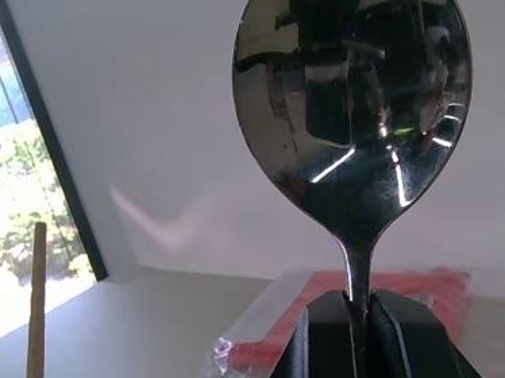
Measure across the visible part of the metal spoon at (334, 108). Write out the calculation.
Real size ≈ 4.8 cm
Edge pixels: (234, 55), (443, 166)
Size in pixels = √((443 − 234)² + (166 − 55)²) = 237 px
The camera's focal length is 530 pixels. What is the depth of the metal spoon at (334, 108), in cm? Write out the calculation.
Depth = focal length × real size ÷ size in pixels = 530 × 4.8 ÷ 237 = 10.7 cm
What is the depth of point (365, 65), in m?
0.102
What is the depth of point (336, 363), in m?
0.071
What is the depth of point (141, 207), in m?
0.910
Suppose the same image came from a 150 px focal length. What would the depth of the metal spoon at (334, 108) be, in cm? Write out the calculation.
Depth = focal length × real size ÷ size in pixels = 150 × 4.8 ÷ 237 = 3.0 cm
